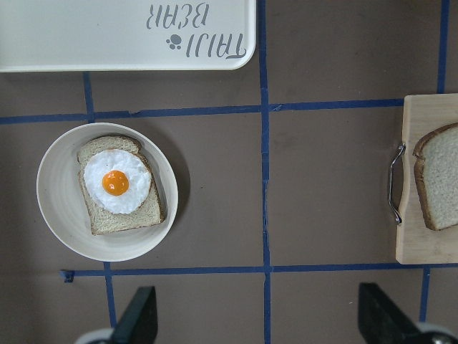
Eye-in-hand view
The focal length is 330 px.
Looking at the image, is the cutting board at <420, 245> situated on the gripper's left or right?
Right.
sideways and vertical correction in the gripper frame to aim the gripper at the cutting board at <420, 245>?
Right 257 mm, down 81 mm.
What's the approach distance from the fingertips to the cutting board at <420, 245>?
305 mm.
